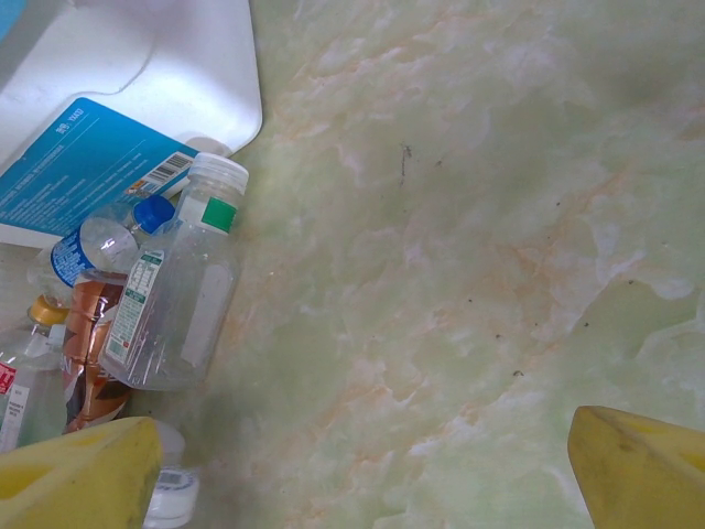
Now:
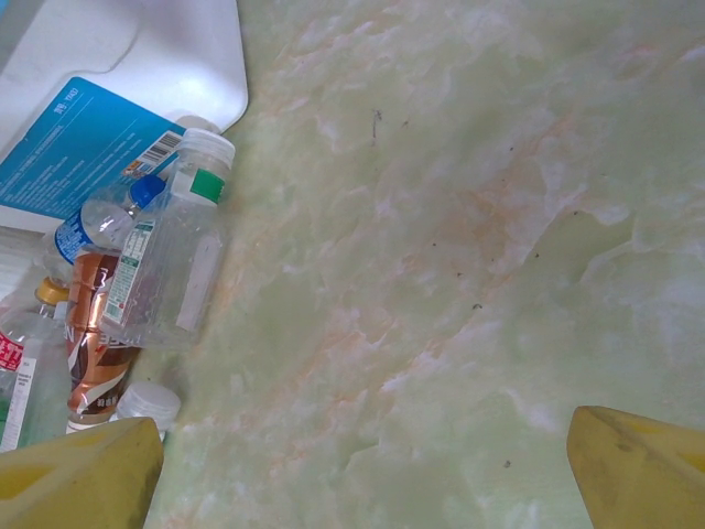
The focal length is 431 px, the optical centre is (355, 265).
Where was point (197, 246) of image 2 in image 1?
[207, 279]
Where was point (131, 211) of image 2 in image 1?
[134, 231]
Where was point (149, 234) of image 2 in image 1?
[157, 268]
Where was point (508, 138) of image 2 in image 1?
[554, 191]
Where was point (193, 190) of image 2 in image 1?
[204, 220]
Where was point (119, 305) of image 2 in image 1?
[123, 344]
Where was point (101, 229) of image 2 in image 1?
[102, 250]
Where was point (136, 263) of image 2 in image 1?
[142, 299]
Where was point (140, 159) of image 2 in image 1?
[145, 178]
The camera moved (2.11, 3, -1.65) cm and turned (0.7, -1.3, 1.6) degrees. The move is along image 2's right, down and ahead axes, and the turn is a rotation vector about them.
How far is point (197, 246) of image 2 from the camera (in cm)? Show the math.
Match in image 1: (207, 279)
Lens distortion: small
Without the rotation = (207, 279) rotated by (-0.7, 1.3, -1.6) degrees = (218, 288)
Disparity in y = 288 - 246 = 42 px
Pixels from centre = 288 - 265 = 23 px
Depth = (focal length × move down - pixels from centre × move ahead) / disparity = (431 × 3 - 23 × (-1.65)) / 42 = (1293 - (-37.95)) / 42 = 1330.95 / 42 = 31.7 cm
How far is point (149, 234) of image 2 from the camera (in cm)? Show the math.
Match in image 1: (157, 268)
Lens distortion: small
Without the rotation = (157, 268) rotated by (-0.7, 1.3, -1.6) degrees = (169, 279)
Disparity in y = 279 - 234 = 45 px
Pixels from centre = 279 - 265 = 14 px
Depth = (focal length × move down - pixels from centre × move ahead) / disparity = (431 × 3 - 14 × (-1.65)) / 45 = (1293 - (-23.1)) / 45 = 1316.1 / 45 = 29.2 cm
